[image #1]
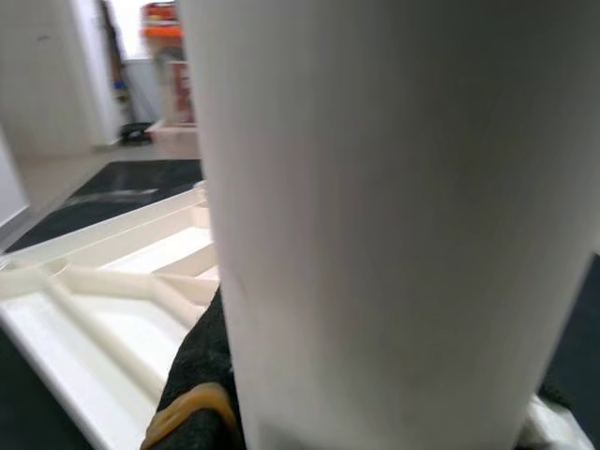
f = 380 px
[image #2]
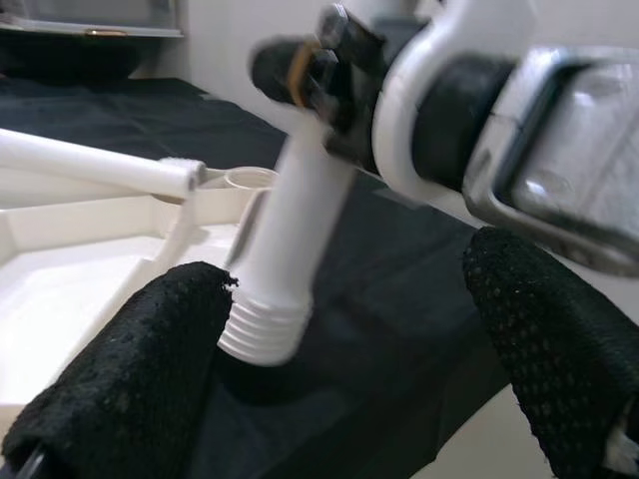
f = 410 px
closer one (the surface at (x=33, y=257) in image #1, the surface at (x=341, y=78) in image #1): the surface at (x=341, y=78) in image #1
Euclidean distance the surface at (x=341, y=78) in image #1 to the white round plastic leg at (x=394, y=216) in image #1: 1.8 cm
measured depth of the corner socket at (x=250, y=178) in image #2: 38.7 cm
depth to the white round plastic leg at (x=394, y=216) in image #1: 4.8 cm
